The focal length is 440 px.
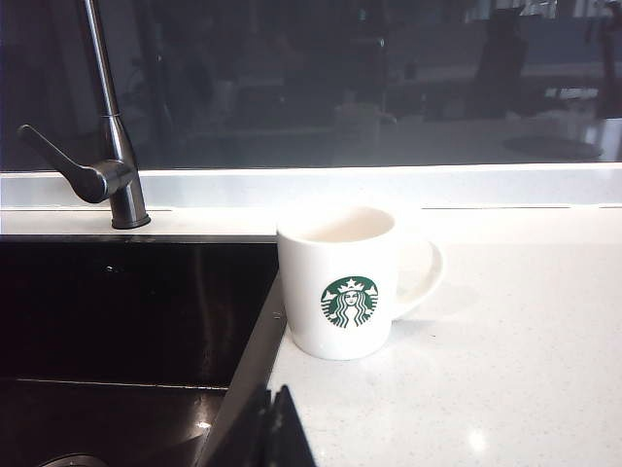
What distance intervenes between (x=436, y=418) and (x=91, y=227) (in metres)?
0.501

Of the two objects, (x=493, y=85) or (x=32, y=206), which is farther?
(x=32, y=206)

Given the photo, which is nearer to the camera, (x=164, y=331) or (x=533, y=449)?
(x=533, y=449)

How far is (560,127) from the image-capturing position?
1.889ft

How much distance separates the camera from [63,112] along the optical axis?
0.616 metres

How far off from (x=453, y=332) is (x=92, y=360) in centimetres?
45.7

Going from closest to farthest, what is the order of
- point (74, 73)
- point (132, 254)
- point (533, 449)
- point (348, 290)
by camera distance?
point (533, 449)
point (348, 290)
point (132, 254)
point (74, 73)

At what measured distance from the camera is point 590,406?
25.9 cm

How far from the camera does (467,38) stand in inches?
21.54

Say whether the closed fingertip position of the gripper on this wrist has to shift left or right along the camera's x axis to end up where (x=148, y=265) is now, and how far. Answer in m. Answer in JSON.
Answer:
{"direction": "left", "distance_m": 0.187}

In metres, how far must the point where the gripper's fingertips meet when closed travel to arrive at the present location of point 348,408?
0.186

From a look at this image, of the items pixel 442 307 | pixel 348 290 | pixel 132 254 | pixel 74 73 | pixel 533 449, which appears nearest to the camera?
pixel 533 449

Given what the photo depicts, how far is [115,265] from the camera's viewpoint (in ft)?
1.701

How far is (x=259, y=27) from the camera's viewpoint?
1.844 feet

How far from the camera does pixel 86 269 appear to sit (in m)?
0.521

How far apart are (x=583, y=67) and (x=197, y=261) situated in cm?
52.5

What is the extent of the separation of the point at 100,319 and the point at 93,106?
290 mm

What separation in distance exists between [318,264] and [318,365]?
0.075 m

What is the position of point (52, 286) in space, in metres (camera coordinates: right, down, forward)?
(-0.314, 0.065, 0.530)

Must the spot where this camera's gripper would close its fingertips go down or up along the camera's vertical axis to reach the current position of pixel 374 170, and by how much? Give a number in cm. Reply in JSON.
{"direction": "up", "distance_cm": 12.0}

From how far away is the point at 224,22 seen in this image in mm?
563

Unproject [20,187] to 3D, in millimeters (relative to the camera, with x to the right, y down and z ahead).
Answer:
(-435, -66, 652)

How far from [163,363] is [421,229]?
0.360 metres

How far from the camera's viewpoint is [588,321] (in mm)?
340

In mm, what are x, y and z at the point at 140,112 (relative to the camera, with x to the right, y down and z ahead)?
(-242, -165, 611)

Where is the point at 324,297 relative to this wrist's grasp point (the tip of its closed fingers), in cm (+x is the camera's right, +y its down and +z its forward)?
(1.4, 0.5, 19.1)

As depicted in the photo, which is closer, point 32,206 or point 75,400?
point 75,400
